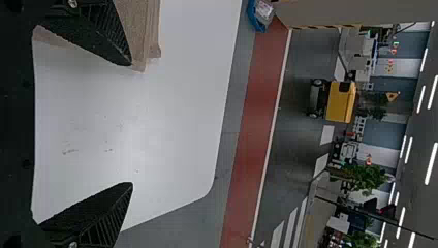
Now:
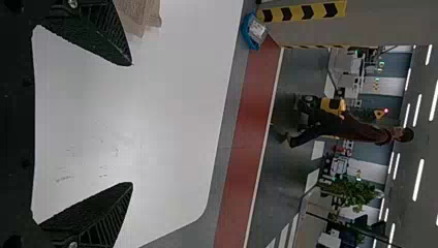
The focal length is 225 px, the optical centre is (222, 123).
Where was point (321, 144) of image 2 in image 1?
[331, 128]
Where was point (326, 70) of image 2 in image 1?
[337, 52]
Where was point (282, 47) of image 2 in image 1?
[290, 28]
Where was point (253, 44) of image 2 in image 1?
[260, 26]
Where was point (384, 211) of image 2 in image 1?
[395, 195]
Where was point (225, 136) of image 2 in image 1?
[232, 121]
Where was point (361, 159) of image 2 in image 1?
[371, 144]
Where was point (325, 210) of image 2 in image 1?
[334, 194]
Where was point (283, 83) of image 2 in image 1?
[291, 66]
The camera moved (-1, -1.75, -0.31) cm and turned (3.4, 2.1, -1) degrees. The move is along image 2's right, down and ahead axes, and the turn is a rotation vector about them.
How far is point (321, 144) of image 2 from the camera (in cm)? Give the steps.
In image 1: (331, 128)
Lens distortion: small
With the camera's turn undone = (331, 128) rotated by (-3.4, -2.1, 1) degrees = (321, 143)
Disparity in y = 143 − 144 = -1 px, too small to triangulate
Depth ≈ 701.2 cm
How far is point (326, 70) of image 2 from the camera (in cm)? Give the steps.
In image 1: (337, 52)
Lens distortion: small
With the camera's turn undone = (337, 52) rotated by (-3.4, -2.1, 1) degrees = (326, 69)
Disparity in y = 69 − 70 = -1 px, too small to triangulate
Depth ≈ 575.7 cm
